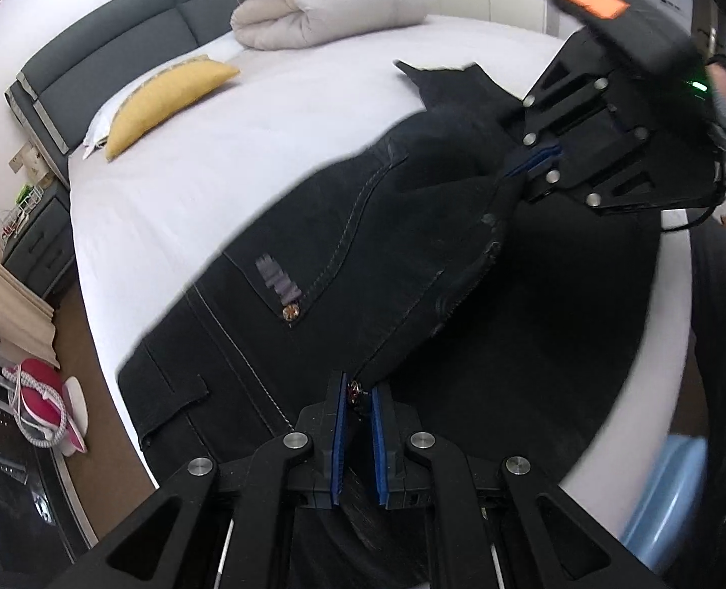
Operator: From pixel x=206, y=125, how far is pixel x=112, y=292, in cm? Roughly is fine.
Robot: about 47 centimeters
Operator: Find the depth of pixel x=480, y=56. Answer in cm. Roughly is fine.
Robot: about 75 centimeters
Operator: For this image, is pixel x=206, y=125 less than 24 centimeters away from the camera? (Y/N)
Robot: N
Operator: Now find how far pixel x=371, y=108 is from pixel x=174, y=130. Answer in cm. Roughly is fine.
Robot: about 53 centimeters
Operator: Need to know the nearer one: pixel x=575, y=407 or pixel x=371, y=108.
Robot: pixel x=575, y=407
